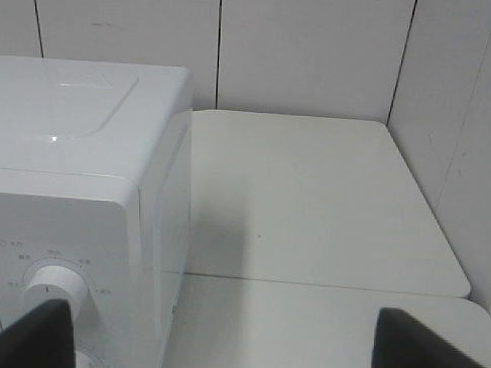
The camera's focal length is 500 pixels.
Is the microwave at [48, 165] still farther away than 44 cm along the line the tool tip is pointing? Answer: no
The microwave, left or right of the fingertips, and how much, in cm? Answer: left: 11
